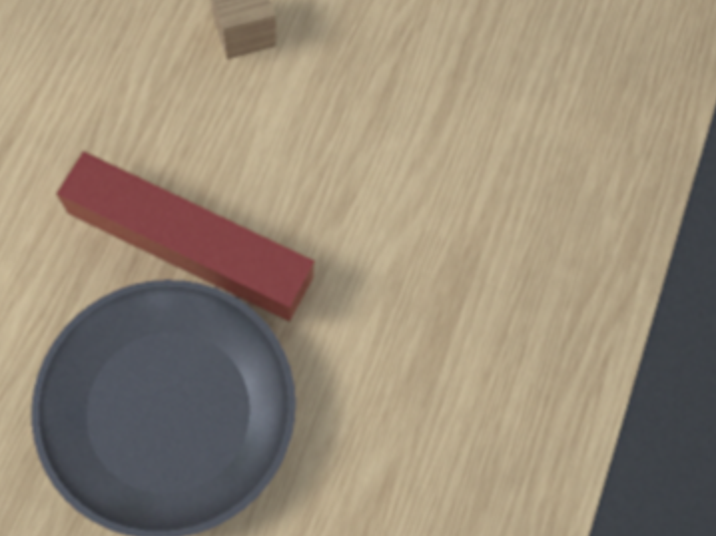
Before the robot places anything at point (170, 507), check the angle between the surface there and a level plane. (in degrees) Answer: 36
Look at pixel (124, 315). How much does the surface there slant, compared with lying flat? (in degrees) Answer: 40
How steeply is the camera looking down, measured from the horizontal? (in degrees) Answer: 69
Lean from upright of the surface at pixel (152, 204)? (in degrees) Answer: 90
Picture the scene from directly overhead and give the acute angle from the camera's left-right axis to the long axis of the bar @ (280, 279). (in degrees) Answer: 26
